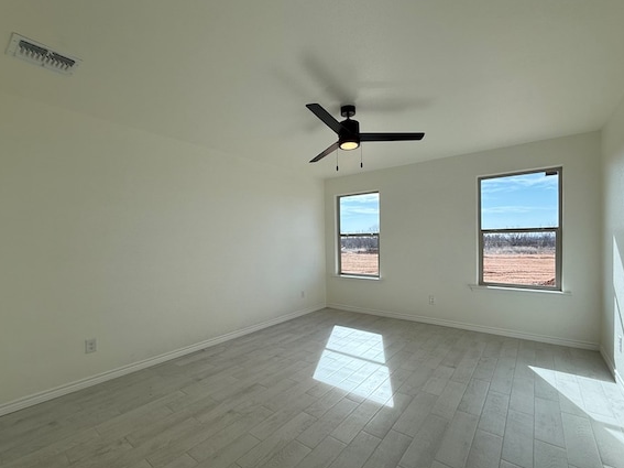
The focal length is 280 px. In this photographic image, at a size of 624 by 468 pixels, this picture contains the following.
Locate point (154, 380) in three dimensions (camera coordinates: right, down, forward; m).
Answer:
(-1.53, 1.44, 2.76)

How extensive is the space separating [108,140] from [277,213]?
2.34 metres

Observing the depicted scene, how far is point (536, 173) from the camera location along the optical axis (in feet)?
11.7

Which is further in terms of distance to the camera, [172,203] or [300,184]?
[300,184]

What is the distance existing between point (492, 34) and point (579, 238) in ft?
9.28

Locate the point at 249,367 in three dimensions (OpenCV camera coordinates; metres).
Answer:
(-0.66, 1.42, 2.96)

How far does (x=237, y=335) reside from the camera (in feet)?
12.9

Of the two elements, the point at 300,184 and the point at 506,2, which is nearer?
the point at 506,2

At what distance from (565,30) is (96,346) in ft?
14.4

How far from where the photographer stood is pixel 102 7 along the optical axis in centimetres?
159

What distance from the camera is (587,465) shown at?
153 centimetres

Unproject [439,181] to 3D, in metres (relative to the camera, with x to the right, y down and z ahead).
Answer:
(1.93, -0.78, 4.23)

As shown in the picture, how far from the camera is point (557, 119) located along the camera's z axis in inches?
114

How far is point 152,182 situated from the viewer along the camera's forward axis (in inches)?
128

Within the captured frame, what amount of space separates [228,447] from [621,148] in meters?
3.94

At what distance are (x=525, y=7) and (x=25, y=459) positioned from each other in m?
3.96

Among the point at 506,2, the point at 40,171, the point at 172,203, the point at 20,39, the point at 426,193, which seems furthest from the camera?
the point at 426,193

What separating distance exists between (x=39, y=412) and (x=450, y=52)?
410cm

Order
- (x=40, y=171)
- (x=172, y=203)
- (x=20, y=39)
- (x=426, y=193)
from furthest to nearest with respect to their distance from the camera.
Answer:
1. (x=426, y=193)
2. (x=172, y=203)
3. (x=40, y=171)
4. (x=20, y=39)

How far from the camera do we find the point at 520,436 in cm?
178

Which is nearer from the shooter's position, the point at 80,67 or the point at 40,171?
the point at 80,67

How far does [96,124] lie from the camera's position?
9.41 ft

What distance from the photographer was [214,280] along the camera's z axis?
3.75 m
